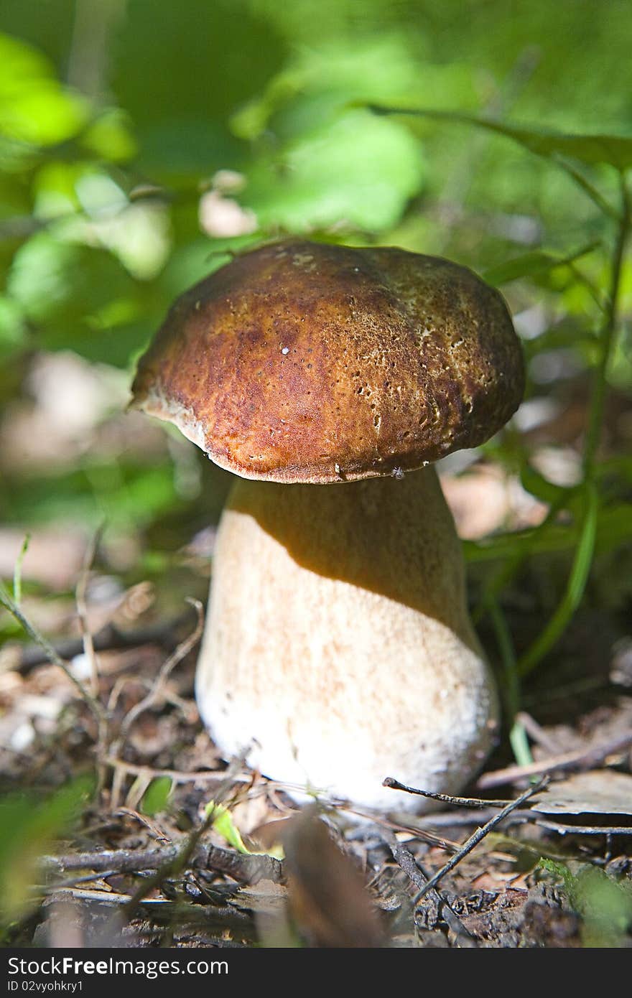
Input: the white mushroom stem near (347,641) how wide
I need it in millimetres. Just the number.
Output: 69
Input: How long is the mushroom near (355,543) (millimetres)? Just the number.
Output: 133
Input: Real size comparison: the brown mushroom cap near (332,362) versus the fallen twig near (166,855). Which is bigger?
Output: brown mushroom cap
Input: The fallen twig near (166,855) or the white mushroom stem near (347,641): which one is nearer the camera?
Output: fallen twig
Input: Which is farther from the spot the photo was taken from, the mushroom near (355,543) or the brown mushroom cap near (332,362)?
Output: mushroom
